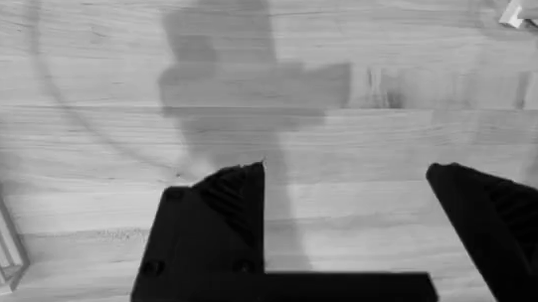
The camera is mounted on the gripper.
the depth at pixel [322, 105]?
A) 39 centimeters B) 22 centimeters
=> A
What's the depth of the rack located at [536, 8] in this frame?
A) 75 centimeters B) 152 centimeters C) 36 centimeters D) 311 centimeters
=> C
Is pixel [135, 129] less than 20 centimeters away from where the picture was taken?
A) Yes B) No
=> B
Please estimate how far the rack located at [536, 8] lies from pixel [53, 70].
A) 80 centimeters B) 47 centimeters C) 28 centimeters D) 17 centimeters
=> B
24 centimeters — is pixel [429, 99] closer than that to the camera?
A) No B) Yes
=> A
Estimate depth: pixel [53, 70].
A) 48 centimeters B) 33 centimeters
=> B
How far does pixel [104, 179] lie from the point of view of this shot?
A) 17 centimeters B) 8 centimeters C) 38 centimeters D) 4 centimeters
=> C
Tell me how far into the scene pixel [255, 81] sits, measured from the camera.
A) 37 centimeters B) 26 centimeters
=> A
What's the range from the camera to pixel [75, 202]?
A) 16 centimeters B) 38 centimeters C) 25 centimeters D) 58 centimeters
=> B
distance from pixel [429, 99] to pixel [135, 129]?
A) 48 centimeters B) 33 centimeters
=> B
